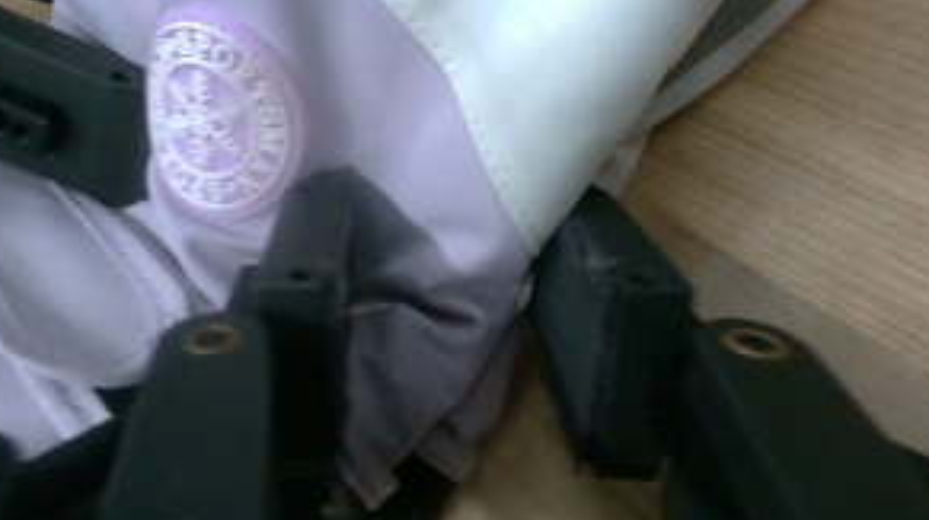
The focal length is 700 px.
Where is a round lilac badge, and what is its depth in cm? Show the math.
Location: (225, 122)
Edges: (226, 20), (226, 212)
Span in pixels = 212 − 20 = 192 px
Real span ≈ 2.6 cm
Depth = focal length × real span / span in pixels = 700 × 2.6 / 192 = 9.5 cm
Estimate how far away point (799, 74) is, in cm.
11.1
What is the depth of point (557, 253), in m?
0.084
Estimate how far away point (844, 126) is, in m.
0.106
